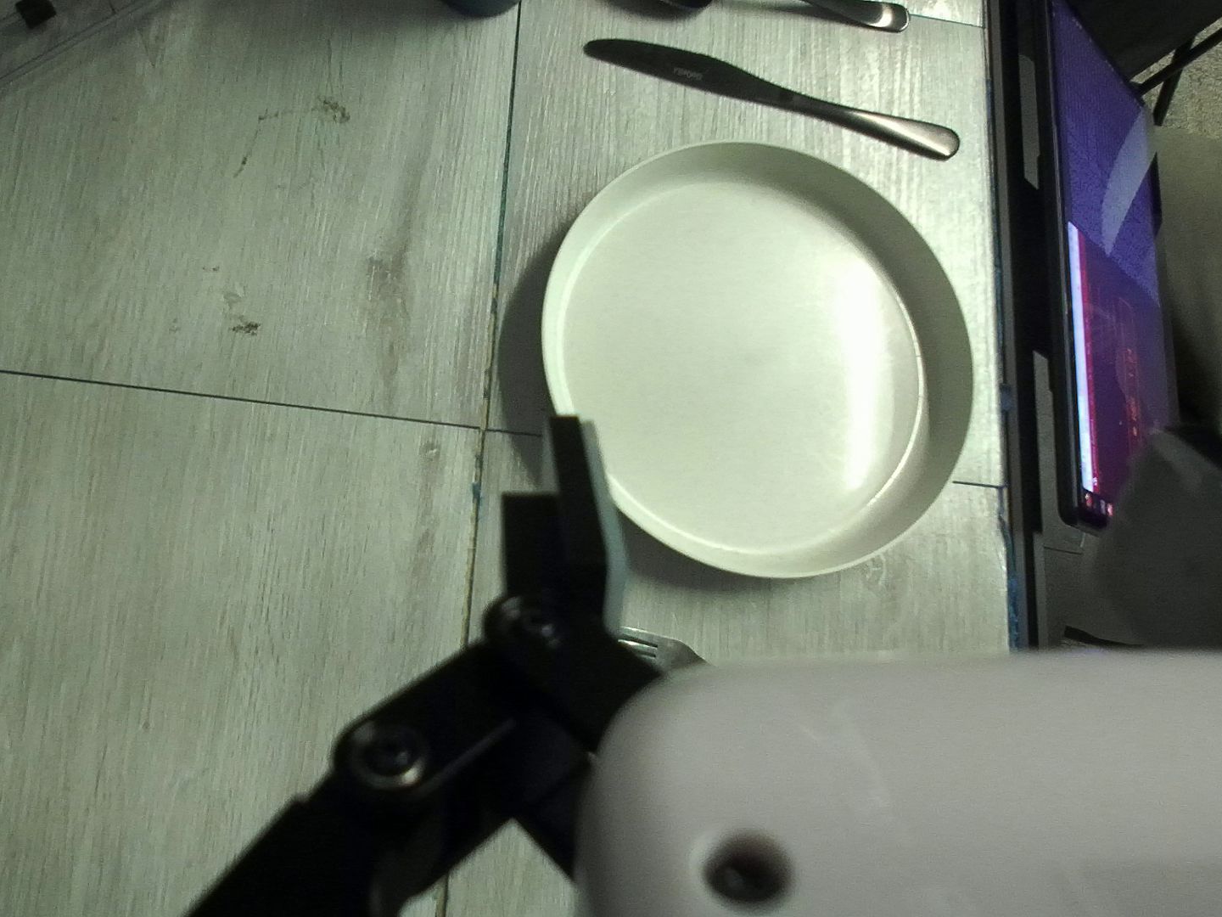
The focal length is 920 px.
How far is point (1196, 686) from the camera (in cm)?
7.8
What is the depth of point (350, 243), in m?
0.509
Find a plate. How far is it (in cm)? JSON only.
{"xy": [756, 335], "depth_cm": 52.8}
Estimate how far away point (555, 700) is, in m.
0.096
